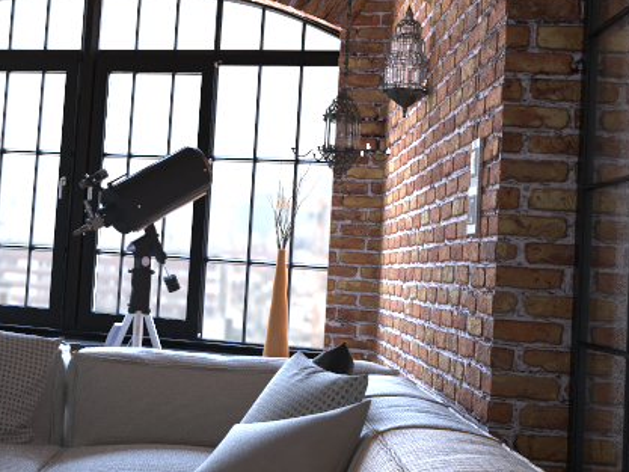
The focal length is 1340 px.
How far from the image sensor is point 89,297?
6960 millimetres

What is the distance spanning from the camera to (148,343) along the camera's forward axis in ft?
22.3

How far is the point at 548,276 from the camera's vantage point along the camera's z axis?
3382mm

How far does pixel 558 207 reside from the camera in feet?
11.1

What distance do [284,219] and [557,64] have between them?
41.5 meters

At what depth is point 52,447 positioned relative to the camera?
13.2ft

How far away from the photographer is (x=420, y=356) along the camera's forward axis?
184 inches

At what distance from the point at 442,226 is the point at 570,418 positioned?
1083 millimetres

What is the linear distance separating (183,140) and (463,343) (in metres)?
41.6

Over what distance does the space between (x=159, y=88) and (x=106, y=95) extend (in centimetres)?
3842

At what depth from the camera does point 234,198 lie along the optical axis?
147 feet

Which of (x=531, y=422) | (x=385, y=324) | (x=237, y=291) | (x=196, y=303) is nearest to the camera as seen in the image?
(x=531, y=422)

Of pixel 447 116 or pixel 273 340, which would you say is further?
pixel 273 340

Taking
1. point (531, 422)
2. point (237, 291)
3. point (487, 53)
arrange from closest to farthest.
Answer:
point (531, 422) → point (487, 53) → point (237, 291)

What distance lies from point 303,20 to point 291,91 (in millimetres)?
38515

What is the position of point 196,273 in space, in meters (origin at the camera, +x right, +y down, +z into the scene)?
(-0.60, 0.19, 6.82)

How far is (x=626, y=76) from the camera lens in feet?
9.98

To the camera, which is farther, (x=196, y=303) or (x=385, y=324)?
(x=196, y=303)

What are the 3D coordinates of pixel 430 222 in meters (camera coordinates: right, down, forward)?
(0.39, -0.05, 4.62)

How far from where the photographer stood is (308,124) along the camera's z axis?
4494 cm

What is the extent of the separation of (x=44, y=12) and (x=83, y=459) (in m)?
42.5

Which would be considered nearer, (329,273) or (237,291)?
(329,273)

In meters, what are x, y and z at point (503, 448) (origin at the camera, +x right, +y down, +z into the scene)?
(0.36, 0.40, 2.66)
